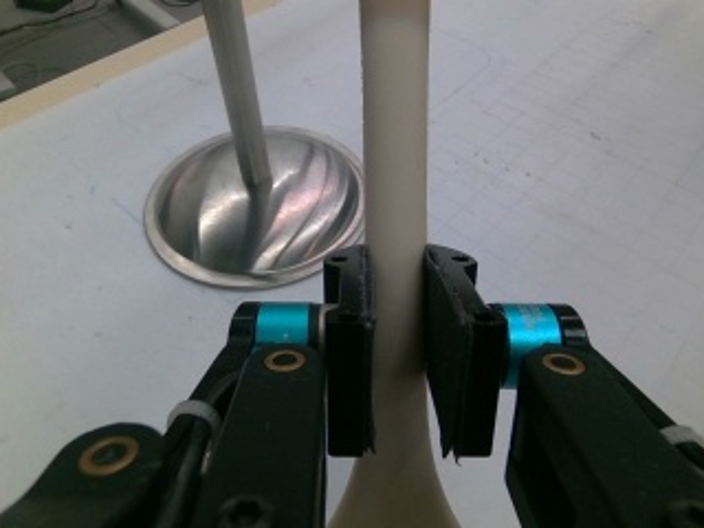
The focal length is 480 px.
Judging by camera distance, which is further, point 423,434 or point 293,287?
point 293,287

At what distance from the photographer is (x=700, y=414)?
9.00 inches

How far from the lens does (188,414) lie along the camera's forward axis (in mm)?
64

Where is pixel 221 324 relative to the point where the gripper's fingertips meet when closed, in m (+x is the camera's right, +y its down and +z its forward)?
(-0.080, 0.025, 0.145)

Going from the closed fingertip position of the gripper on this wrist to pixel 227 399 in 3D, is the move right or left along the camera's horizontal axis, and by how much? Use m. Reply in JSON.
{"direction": "left", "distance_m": 0.027}

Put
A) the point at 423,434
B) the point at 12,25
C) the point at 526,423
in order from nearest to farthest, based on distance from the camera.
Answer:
the point at 526,423 < the point at 423,434 < the point at 12,25

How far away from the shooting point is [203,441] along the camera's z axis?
61mm

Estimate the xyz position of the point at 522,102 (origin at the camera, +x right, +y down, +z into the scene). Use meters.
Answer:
(0.137, -0.130, 0.384)

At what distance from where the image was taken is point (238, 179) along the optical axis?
31.3cm

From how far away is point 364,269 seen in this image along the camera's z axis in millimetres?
95

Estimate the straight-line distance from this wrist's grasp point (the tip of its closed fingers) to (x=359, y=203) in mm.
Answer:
204

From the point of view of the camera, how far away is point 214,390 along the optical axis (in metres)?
0.070

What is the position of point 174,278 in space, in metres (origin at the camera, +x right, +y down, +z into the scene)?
(-0.103, 0.008, 0.278)

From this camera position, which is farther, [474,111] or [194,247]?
[474,111]

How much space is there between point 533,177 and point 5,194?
0.361 m

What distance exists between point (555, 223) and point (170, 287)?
23.9 centimetres

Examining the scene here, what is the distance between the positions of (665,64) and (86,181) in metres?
0.484

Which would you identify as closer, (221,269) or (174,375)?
(174,375)

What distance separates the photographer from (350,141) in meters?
0.353

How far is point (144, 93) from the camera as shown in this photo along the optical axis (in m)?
0.393

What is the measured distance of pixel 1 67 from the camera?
158.5 cm

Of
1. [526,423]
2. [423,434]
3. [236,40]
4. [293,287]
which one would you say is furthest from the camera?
[293,287]

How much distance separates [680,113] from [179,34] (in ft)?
1.460

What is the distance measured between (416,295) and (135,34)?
2.002 meters

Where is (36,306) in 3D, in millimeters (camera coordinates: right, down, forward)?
(-178, 24, 266)

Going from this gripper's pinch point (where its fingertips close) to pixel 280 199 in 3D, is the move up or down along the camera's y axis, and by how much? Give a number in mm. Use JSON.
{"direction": "up", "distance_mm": 49}

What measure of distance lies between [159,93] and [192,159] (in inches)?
4.14
